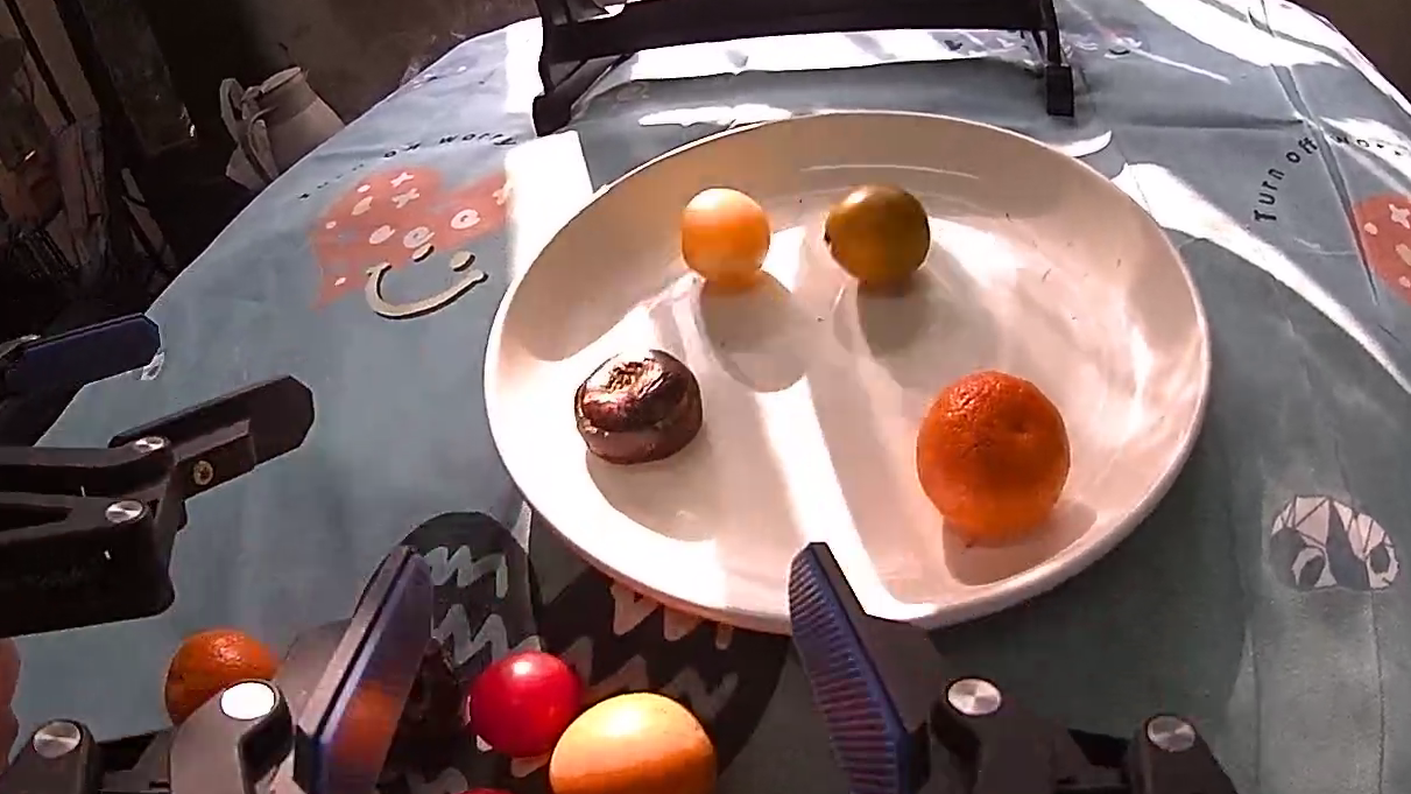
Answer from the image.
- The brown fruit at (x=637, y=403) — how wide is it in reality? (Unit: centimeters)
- 4.1 centimeters
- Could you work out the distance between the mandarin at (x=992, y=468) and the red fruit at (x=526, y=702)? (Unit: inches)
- 5.3 inches
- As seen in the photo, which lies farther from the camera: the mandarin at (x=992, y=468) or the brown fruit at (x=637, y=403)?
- the brown fruit
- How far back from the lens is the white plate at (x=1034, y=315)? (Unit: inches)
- 9.1 inches
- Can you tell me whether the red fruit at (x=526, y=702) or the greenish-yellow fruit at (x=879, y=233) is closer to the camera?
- the red fruit
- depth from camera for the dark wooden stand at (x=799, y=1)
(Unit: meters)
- 0.423 meters
